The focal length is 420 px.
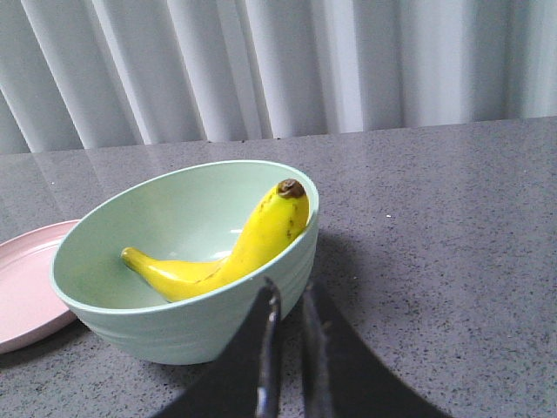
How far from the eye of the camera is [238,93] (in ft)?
2.449

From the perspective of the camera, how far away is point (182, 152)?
74.9 centimetres

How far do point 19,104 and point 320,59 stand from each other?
2.068ft

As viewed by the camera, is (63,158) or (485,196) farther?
(63,158)

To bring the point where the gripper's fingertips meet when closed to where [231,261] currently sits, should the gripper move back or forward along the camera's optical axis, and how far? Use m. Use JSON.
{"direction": "forward", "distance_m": 0.192}

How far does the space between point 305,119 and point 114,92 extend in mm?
378

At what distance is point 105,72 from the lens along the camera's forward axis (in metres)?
0.799

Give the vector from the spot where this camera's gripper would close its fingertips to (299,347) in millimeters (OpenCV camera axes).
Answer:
(12, 77, 199)

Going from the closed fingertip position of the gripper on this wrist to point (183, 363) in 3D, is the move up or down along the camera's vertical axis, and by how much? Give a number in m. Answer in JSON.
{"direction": "down", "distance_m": 0.075}

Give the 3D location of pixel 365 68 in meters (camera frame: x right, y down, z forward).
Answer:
(0.126, -0.198, 0.643)

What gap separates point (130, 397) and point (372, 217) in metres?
0.280

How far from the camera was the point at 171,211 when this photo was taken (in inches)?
16.10

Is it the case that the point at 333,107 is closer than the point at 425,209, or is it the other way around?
the point at 425,209

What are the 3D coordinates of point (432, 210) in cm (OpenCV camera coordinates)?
(15.6, 1.1, 44.3)

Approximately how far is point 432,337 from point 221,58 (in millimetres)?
574

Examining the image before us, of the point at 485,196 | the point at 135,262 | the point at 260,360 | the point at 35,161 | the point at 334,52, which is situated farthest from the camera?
the point at 35,161

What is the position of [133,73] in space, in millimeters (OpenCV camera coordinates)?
(-265, -225, 766)

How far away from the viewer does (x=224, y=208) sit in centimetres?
41.3

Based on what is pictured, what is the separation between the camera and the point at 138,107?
0.793 metres

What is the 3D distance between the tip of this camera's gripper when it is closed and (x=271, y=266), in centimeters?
13.3

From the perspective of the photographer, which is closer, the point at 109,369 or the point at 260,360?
the point at 260,360

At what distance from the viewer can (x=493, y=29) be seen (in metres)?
0.577

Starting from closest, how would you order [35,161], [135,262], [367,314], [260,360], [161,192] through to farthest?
[260,360] < [367,314] < [135,262] < [161,192] < [35,161]

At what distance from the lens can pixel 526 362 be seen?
272mm

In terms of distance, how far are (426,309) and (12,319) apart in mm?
376

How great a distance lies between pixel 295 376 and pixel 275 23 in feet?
1.745

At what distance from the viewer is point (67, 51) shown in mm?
787
